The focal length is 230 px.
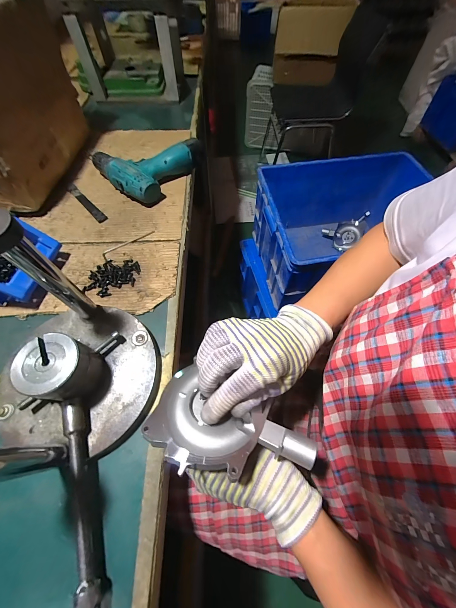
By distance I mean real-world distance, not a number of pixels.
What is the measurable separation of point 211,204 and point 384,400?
131.0 cm

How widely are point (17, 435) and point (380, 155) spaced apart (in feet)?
3.707

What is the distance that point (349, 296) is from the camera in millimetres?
289

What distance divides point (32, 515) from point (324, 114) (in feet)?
7.897

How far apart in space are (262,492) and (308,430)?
0.125 m

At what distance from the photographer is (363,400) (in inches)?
8.29

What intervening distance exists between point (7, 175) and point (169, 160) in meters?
0.279

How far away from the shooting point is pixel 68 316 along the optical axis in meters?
0.336

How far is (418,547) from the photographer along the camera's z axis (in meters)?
0.142

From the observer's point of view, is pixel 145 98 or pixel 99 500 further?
pixel 145 98

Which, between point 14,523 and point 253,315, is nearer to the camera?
point 14,523

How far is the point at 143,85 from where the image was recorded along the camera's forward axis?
2.336 feet

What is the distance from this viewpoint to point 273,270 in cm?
78.1

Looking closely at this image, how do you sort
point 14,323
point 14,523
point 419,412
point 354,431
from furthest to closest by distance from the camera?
point 14,323, point 14,523, point 354,431, point 419,412

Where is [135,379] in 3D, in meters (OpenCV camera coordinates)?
(-0.117, 0.095, 0.294)

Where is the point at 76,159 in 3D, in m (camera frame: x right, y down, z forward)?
(-0.369, -0.353, 0.571)

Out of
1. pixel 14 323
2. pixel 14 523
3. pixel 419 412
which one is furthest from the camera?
pixel 14 323

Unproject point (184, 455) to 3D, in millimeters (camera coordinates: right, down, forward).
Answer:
(-38, 132, 203)

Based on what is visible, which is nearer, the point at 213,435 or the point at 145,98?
the point at 213,435

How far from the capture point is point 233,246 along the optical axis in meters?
1.389

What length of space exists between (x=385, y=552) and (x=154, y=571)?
0.683ft

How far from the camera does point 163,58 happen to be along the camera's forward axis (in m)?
0.650

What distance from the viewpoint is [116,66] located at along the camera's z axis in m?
0.726
